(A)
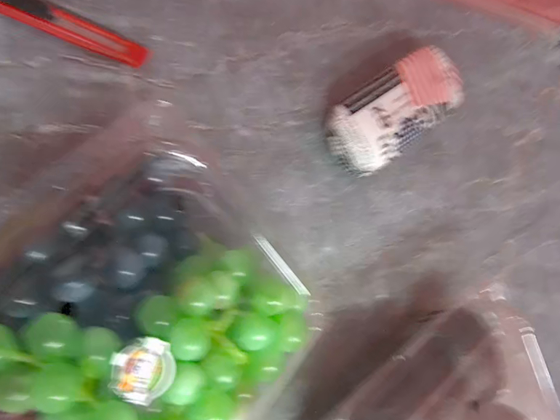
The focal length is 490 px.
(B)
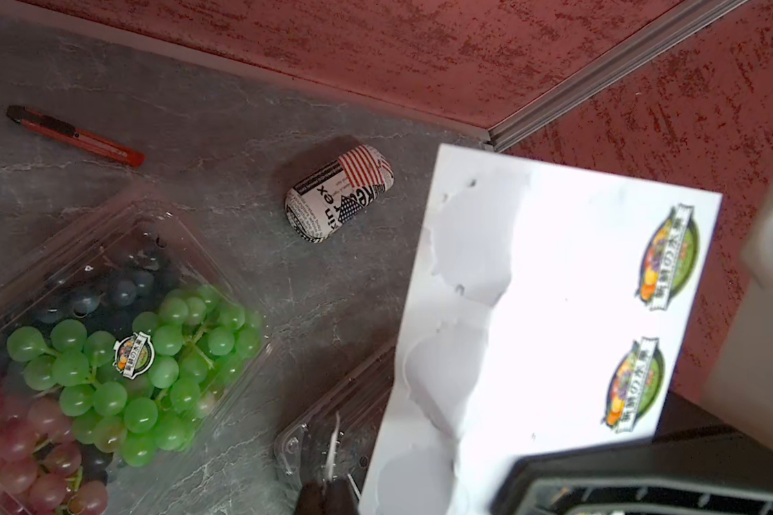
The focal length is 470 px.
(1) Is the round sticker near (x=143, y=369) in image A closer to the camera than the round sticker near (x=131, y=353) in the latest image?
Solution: Yes
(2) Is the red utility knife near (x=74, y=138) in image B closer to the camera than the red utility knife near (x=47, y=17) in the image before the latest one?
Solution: No
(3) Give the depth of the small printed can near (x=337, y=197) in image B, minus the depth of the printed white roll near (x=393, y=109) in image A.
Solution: 8.7 centimeters
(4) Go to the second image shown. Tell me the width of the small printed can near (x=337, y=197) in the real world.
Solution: 5.7 centimeters
